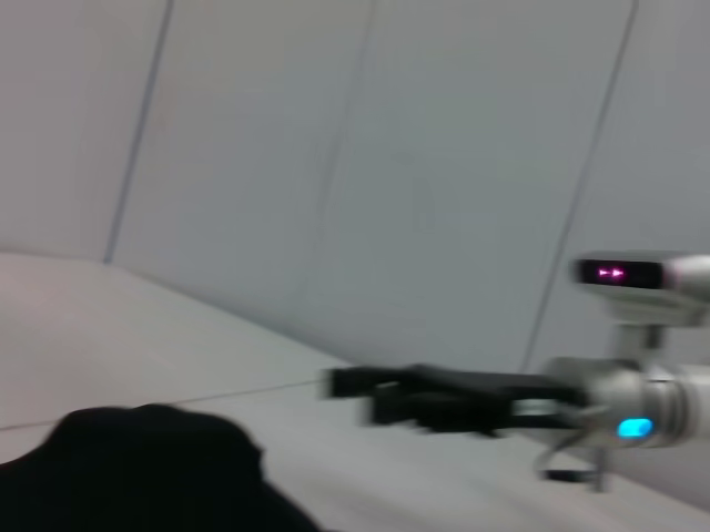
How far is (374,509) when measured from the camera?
1.717ft

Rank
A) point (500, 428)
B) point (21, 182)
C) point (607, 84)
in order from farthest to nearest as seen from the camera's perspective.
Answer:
point (21, 182)
point (607, 84)
point (500, 428)

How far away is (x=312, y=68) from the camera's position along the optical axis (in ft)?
3.463

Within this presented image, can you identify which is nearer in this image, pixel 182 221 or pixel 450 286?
pixel 450 286

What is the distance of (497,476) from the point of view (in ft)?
2.248

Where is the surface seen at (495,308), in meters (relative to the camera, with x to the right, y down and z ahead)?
(0.203, 0.053, 0.926)

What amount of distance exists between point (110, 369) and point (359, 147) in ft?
1.699

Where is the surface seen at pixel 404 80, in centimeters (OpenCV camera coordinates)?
(8.4, -27.9, 99.5)

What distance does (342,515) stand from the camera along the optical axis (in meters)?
0.496

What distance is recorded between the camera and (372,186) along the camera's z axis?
100.9cm

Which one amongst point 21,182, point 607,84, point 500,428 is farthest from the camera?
point 21,182

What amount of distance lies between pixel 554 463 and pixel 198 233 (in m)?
0.660

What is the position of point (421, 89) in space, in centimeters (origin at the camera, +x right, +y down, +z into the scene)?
(10.7, -26.3, 98.4)

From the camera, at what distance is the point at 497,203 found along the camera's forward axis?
0.932 m

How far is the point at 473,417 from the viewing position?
0.440m

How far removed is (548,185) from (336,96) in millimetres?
349

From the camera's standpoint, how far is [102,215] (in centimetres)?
116.4

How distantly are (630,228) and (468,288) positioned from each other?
0.721ft

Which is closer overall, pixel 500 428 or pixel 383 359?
pixel 500 428

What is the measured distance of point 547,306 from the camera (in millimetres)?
897

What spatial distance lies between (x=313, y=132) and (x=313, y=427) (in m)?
0.534

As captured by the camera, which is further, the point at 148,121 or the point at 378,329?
the point at 148,121

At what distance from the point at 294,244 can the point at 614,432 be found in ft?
2.225
